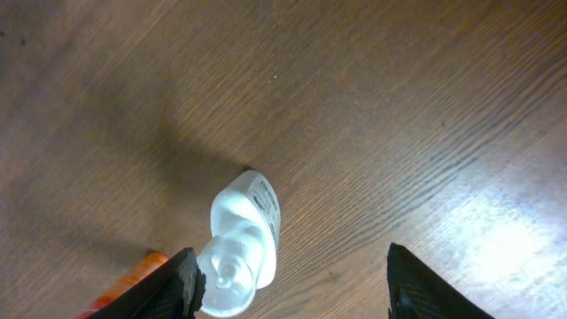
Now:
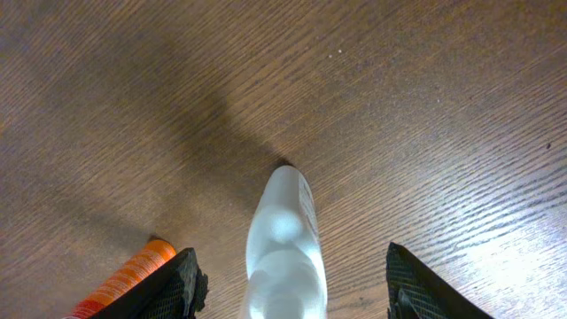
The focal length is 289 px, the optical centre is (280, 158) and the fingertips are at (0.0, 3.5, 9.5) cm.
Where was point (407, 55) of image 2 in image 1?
[326, 72]
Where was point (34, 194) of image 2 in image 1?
[41, 231]
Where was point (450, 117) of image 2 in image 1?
[368, 113]
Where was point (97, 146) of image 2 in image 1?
[93, 181]
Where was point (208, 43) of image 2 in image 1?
[175, 86]
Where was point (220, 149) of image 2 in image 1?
[195, 166]
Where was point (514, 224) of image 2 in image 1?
[436, 188]
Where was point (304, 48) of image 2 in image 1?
[248, 79]
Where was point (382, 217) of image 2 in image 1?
[333, 200]
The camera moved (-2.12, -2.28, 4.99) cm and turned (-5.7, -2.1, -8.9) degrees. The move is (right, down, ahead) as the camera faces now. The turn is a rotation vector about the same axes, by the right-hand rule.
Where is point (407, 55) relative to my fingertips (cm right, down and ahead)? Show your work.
Match in image 1: (326, 72)
Lens distortion: small
Without the rotation = (326, 72) rotated by (5.7, 2.1, 8.9) degrees = (354, 48)
Shift in x = 354 − 407 = -53 px
Pixels from centre = 354 − 280 = 74 px
Depth = (focal length × move right − pixels from centre × move ahead) / shift = (289 × (-2.12) − 74 × 4.99) / (-53) = (-612.68 − 369.26) / (-53) = -981.94 / (-53) = 18.5 cm
Right of the camera = (x − centre x) × depth / focal length = (407 − 280) × 18.5 / 289 = 8.1 cm
Down from the camera = (y − centre y) × depth / focal length = (55 − 158) × 18.5 / 289 = -6.6 cm
From the fingertips = (right, down, depth) − fingertips = (8.1, -6.6, 18.5) − (0.0, 3.5, 9.5) = (8.1, -10.1, 9.0) cm
If I closed now, would that point be between the fingertips? no
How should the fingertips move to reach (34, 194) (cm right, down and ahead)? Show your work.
Match in image 1: (41, 231)
Lens distortion: small
Without the rotation = (41, 231) rotated by (5.7, 2.1, 8.9) degrees = (55, 164)
Shift in y = 164 − 194 = -30 px
Pixels from centre = 164 − 158 = 6 px
Depth = (focal length × move down − pixels from centre × move ahead) / shift = (289 × (-2.28) − 6 × 4.99) / (-30) = (-658.92 − 29.94) / (-30) = -688.86 / (-30) = 23.0 cm
Right of the camera ≈ -20.0 cm
Down from the camera ≈ 2.9 cm
From the fingertips = (right, down, depth) − fingertips = (-20.0, 2.9, 23.0) − (0.0, 3.5, 9.5) = (-20.0, -0.6, 13.5) cm
If I closed now, would that point be between the fingertips? no
